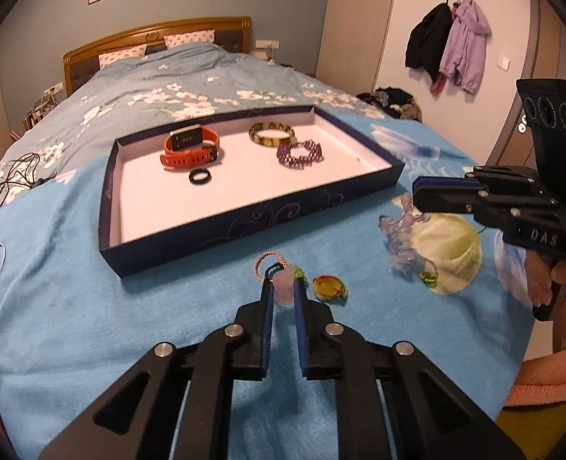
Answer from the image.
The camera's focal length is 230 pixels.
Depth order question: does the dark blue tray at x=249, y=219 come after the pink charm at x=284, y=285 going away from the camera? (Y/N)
Y
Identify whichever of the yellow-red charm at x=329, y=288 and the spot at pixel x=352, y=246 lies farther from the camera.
the spot at pixel x=352, y=246
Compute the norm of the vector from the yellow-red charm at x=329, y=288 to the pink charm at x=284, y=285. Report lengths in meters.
0.034 m
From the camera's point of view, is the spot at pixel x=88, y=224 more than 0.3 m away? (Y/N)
N
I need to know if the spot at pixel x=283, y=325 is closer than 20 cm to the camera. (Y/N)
Y
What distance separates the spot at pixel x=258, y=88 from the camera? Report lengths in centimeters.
82.0 cm
